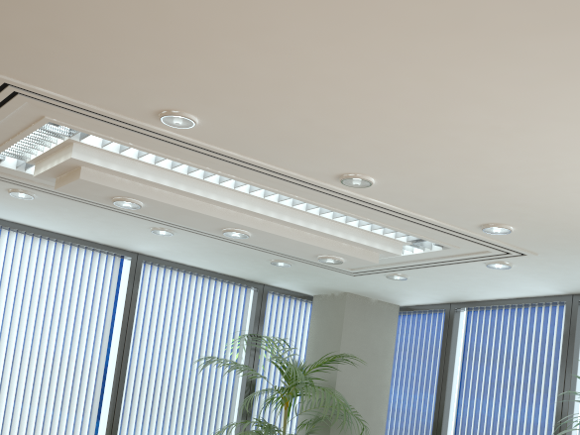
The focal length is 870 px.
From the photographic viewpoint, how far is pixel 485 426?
8972 millimetres

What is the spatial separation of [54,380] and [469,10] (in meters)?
6.16

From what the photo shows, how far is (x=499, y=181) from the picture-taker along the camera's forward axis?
18.1 ft

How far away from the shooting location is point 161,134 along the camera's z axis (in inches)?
210

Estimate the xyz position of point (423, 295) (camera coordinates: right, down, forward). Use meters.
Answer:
(1.42, 0.84, 9.45)

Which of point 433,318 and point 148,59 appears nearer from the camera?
point 148,59

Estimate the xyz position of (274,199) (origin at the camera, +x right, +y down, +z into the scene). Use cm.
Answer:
(-12, -13, 653)

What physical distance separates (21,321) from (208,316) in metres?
2.15

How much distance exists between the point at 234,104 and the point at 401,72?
99 cm

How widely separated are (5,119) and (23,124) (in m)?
0.11

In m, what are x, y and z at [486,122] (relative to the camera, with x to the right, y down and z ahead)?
(0.98, -0.47, 4.65)

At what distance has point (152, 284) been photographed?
9.20m

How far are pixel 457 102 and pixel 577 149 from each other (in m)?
0.85

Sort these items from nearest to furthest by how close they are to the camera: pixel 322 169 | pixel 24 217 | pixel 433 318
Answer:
pixel 322 169
pixel 24 217
pixel 433 318

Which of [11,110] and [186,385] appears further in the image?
[186,385]

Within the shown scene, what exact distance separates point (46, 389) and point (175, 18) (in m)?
5.47

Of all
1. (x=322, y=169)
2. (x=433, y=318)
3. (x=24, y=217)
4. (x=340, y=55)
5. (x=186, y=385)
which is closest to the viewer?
(x=340, y=55)

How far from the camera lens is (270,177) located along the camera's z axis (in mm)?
5919

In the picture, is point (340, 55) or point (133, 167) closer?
point (340, 55)

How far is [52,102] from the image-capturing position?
4.99m

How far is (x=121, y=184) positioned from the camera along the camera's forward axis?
19.7 feet

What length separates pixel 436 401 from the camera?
9.45 meters

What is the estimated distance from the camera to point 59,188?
614 centimetres
